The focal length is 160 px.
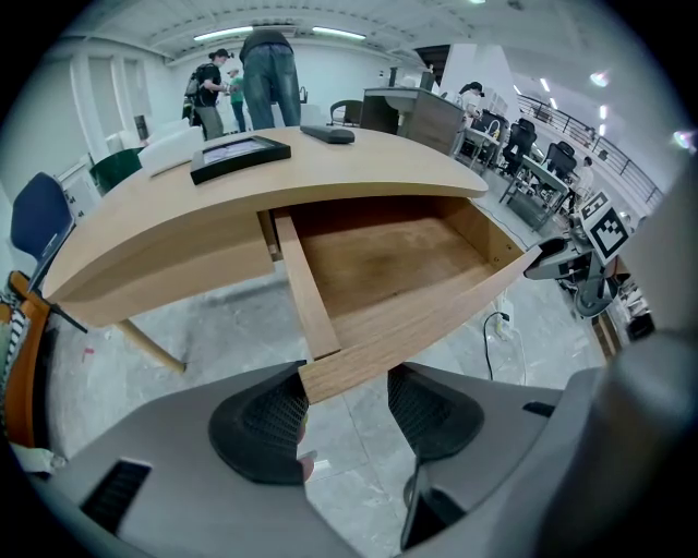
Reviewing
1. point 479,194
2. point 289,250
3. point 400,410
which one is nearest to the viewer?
point 400,410

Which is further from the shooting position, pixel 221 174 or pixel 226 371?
pixel 226 371

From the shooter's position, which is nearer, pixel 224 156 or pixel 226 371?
pixel 224 156

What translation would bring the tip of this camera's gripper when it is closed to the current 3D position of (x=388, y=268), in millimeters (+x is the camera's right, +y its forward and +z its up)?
(34, 54, 65)

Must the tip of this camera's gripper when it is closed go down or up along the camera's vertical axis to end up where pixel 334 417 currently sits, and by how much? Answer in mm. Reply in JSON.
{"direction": "down", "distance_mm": 311}

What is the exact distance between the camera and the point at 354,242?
0.180 m

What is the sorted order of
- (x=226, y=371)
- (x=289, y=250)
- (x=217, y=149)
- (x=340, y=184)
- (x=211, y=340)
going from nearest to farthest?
(x=289, y=250) → (x=340, y=184) → (x=217, y=149) → (x=226, y=371) → (x=211, y=340)

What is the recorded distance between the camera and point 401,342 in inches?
3.26

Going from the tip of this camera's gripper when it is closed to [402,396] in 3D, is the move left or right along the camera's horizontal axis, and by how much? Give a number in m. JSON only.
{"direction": "right", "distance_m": 0.022}

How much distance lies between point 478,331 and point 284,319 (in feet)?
2.408

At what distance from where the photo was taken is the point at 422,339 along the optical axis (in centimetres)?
8.6

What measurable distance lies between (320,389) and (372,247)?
14.6 centimetres

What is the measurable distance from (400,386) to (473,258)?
207mm

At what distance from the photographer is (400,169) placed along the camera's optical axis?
0.177 metres

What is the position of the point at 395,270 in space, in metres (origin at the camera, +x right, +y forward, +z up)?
(0.049, 0.163, 0.009)

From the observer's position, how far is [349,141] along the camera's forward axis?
0.752 ft

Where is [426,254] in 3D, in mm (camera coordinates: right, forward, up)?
(95, 185, 31)

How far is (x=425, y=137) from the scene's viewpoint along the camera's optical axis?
87.2 cm

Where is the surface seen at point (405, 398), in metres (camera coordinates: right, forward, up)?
(0.030, 0.073, -0.063)

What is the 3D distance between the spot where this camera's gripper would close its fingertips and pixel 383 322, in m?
0.039

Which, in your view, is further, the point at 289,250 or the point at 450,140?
the point at 450,140

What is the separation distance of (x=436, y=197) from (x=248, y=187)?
0.274 metres

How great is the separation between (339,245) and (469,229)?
19.8cm

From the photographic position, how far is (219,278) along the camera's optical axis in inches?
7.29

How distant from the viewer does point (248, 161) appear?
5.35 inches

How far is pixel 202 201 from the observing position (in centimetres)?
9.7

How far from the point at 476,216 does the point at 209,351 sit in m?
0.716
